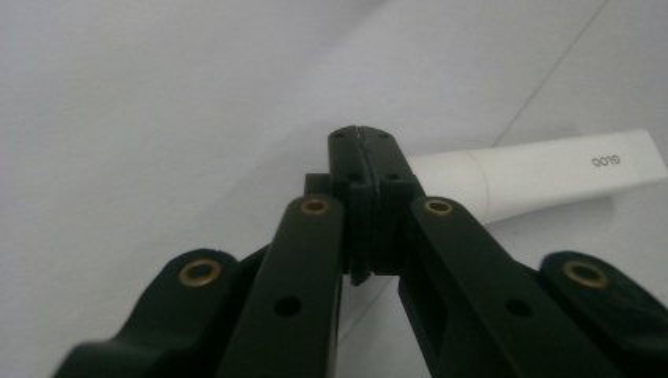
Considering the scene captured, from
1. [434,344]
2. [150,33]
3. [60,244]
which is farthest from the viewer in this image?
[150,33]

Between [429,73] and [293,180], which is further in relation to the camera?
[429,73]

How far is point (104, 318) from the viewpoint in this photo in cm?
9.2

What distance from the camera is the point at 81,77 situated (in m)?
0.11

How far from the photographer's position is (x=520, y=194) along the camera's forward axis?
0.11 m

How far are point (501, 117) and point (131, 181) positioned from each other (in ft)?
0.43

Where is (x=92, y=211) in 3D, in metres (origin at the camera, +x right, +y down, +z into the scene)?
(-0.071, 0.007, 0.099)

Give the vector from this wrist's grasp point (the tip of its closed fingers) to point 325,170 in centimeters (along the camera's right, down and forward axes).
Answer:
(-0.8, -0.1, 0.6)

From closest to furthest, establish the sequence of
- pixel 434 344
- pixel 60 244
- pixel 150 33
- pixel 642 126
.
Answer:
pixel 434 344, pixel 60 244, pixel 150 33, pixel 642 126

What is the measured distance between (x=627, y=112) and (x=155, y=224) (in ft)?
0.60

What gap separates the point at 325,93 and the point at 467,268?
83 mm

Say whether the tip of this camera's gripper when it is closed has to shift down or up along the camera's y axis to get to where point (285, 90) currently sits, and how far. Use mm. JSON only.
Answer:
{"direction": "up", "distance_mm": 30}

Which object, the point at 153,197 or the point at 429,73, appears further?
the point at 429,73

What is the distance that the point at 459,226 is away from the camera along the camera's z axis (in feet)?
0.23

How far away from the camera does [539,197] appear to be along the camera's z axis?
0.359 ft

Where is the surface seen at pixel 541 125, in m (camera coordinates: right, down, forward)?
(0.080, -0.025, 0.131)

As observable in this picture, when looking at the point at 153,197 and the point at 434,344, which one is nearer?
the point at 434,344

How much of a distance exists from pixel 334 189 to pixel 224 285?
34mm

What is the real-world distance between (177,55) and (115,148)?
0.125 ft

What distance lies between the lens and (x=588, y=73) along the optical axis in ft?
0.47

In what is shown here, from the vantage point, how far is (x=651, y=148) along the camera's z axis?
0.12 m

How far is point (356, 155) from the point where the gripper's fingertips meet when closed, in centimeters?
1.8

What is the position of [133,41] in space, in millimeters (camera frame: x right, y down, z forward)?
(-69, -51, 117)

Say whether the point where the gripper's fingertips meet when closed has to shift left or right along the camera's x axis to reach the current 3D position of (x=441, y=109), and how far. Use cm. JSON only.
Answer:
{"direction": "right", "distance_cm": 3.5}

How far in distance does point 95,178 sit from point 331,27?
0.316 ft

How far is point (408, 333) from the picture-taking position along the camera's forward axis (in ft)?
0.34

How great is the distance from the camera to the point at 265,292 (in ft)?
0.18
